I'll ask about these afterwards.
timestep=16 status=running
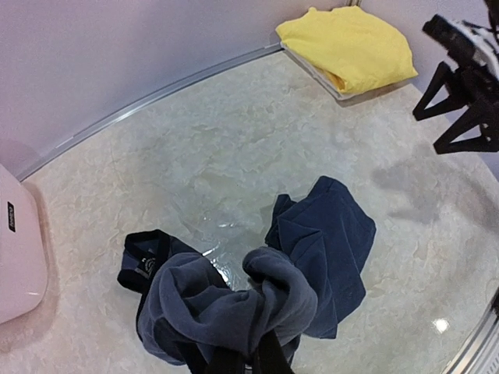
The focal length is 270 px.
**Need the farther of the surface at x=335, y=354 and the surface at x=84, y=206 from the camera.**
the surface at x=84, y=206

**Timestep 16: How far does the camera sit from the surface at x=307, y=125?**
18.5 inches

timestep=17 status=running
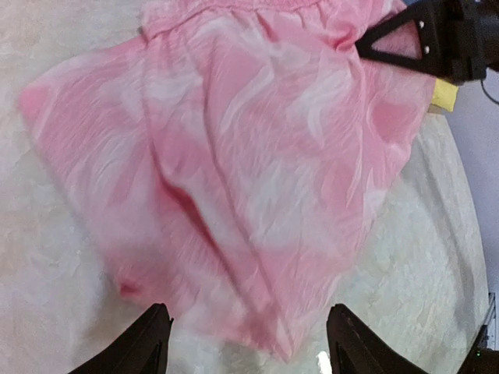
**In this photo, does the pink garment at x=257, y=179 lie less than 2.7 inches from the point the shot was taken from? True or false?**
false

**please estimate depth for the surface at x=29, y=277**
4.4 inches

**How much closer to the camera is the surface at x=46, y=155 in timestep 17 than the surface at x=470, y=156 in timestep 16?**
12.7 inches

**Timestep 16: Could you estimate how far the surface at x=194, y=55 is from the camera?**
19.6 inches

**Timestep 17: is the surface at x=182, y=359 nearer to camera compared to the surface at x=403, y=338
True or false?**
true

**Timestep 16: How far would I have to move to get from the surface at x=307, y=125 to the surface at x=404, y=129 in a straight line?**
8.6 inches

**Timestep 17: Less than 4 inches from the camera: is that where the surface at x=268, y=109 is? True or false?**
false

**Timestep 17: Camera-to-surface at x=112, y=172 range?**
5.3 inches

